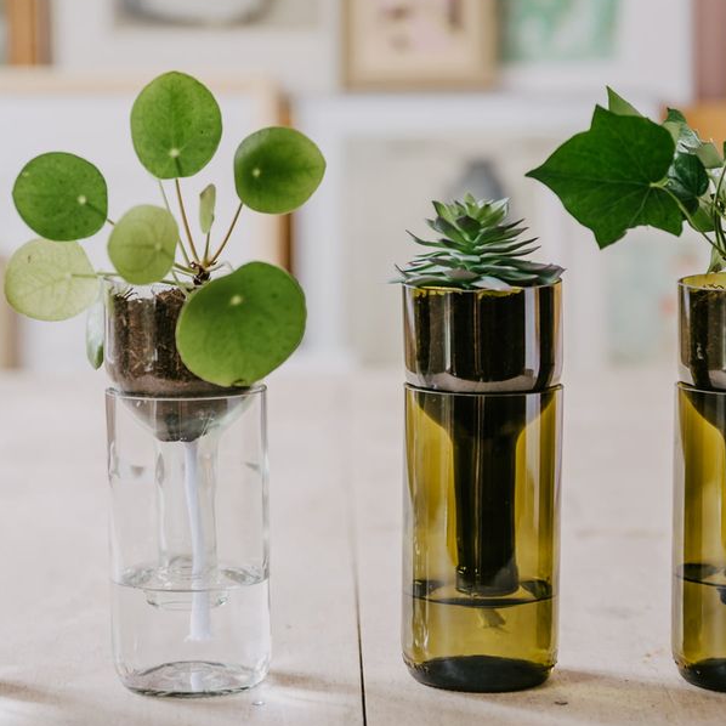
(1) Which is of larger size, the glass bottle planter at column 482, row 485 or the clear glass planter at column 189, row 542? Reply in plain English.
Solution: The bigger one is the glass bottle planter.
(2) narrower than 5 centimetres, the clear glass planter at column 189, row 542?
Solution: no
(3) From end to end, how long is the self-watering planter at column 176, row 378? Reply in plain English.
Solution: Estimated 29.0 centimetres.
